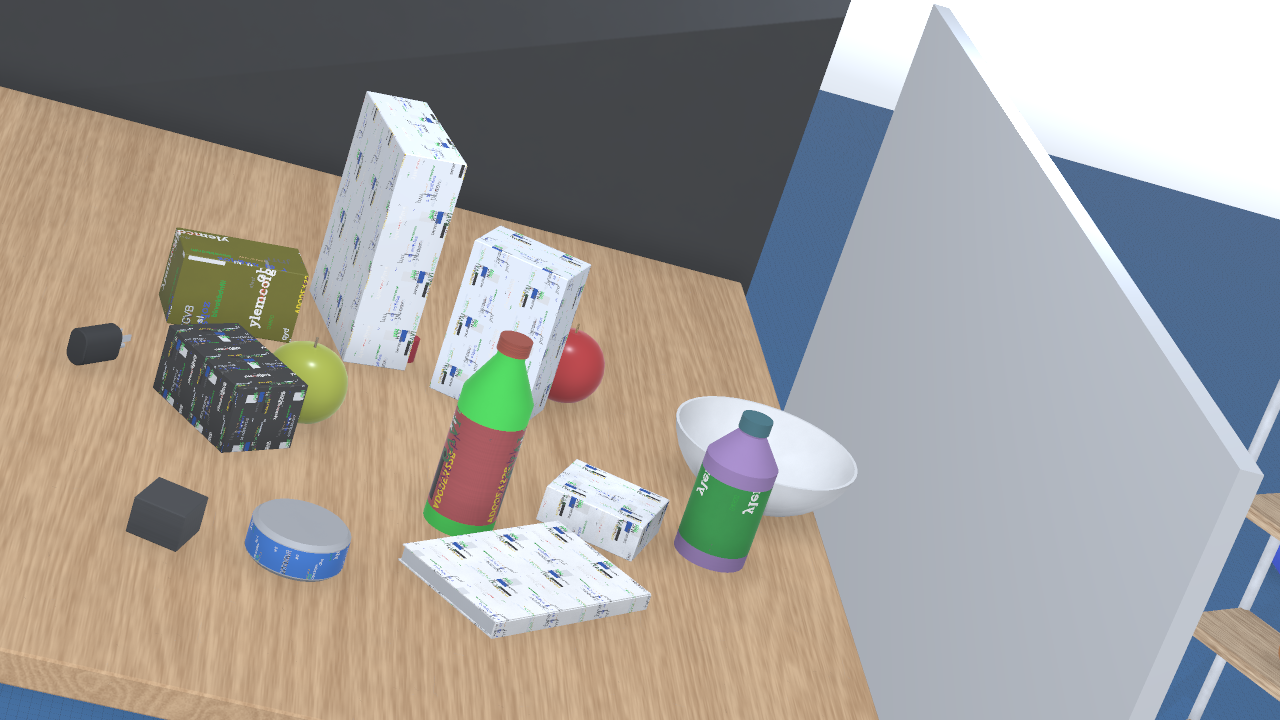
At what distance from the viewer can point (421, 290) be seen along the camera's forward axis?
2618mm

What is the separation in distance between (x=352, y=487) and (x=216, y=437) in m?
0.129

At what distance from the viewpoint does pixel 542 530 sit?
238.8 cm

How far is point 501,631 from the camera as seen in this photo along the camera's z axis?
2215 mm

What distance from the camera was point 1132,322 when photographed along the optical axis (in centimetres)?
225.9

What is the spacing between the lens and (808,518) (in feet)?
8.644

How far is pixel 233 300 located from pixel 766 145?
797mm

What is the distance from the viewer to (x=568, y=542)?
2382mm

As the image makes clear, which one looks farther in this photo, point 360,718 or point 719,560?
point 719,560

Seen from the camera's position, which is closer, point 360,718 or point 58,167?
point 360,718

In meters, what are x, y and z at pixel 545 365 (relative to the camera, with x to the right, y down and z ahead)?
(-0.093, 0.005, 2.608)

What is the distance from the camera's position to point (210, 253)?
2.573m

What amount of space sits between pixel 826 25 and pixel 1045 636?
1031 millimetres

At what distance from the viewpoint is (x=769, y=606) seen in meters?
2.429

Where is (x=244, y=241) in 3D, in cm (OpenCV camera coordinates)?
(-39.2, -11.8, 262.8)

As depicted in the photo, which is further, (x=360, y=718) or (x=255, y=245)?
(x=255, y=245)

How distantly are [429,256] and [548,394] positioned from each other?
18.9cm
